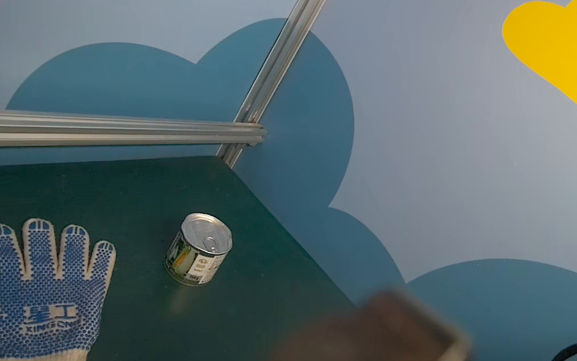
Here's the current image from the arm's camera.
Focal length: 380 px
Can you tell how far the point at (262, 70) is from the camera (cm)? 78.2 centimeters
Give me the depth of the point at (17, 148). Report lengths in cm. 56.3 centimeters
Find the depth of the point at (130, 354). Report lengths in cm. 45.3 centimeters
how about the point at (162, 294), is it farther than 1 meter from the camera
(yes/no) no
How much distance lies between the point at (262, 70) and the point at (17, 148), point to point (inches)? 15.8 inches
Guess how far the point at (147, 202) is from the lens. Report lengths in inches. 24.8 inches
